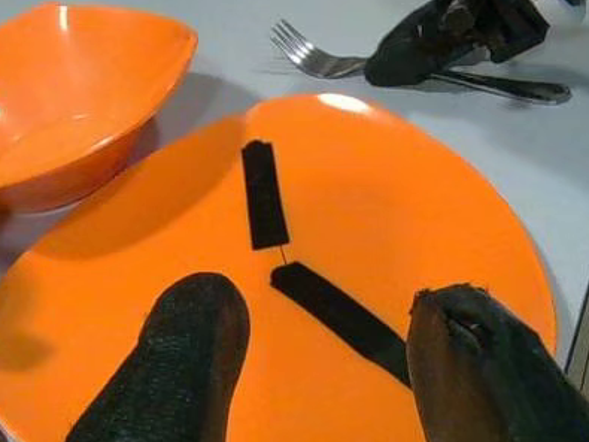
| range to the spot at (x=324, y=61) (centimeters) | 40 |
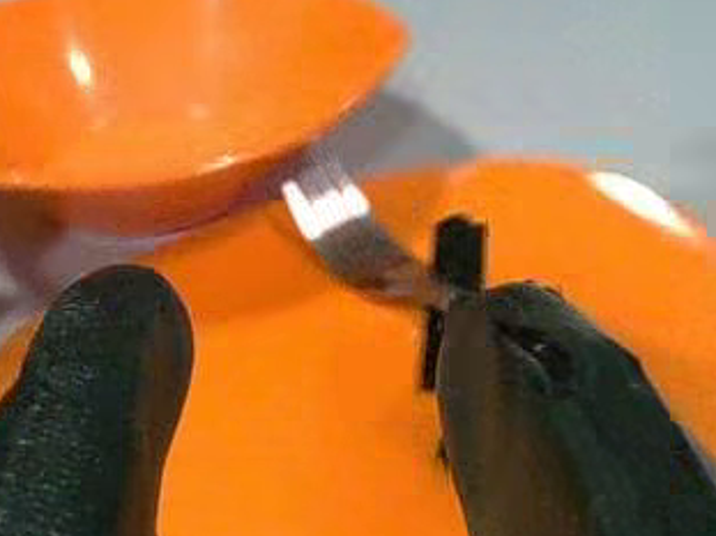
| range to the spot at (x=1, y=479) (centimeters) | 6 |
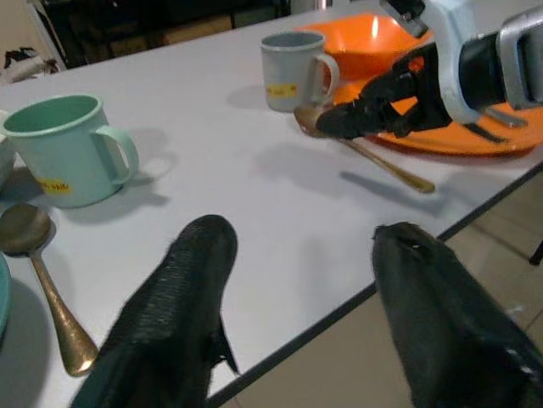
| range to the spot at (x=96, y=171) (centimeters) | 30 |
